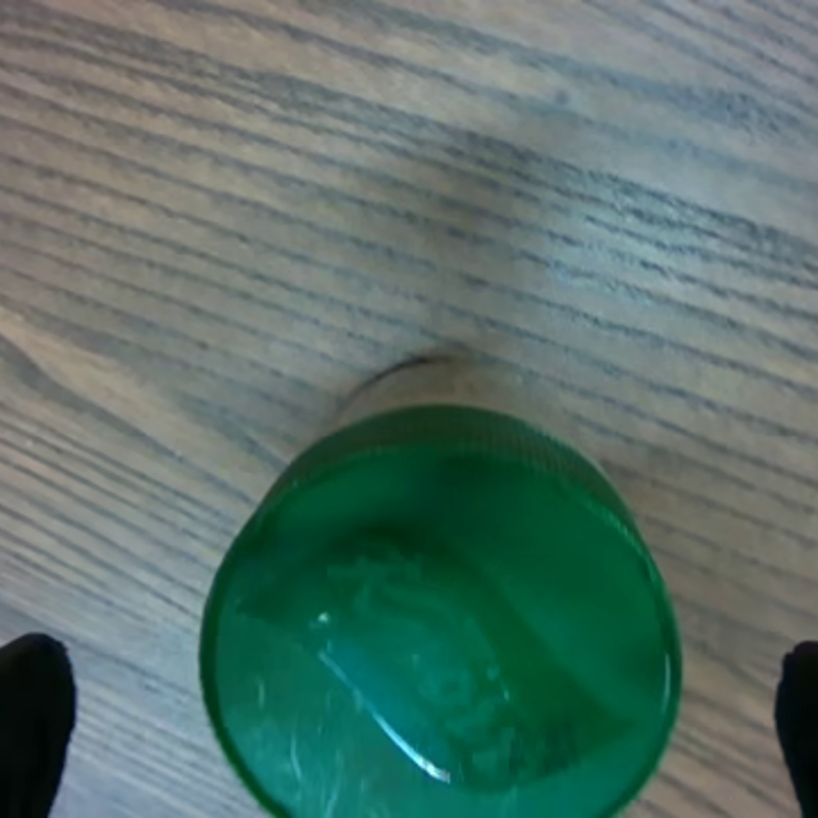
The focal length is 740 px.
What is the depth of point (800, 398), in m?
0.172
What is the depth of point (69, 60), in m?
0.169
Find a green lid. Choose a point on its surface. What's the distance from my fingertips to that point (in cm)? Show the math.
Where the fingertips would meet: at (428, 676), depth ~ 9.5 cm
Green lid: at (439, 644), depth ~ 9.6 cm
Forward = object depth - fingertip depth = 9.6 - 9.5 = 0.1 cm
Right of the fingertips ~ 0.2 cm
Down from the fingertips ~ -0.4 cm
Distance = sqrt(forward**2 + right**2 + down**2) = sqrt(0.1**2 + 0.2**2 + (-0.4)**2) = 0.5 cm
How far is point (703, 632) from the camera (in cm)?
18.3
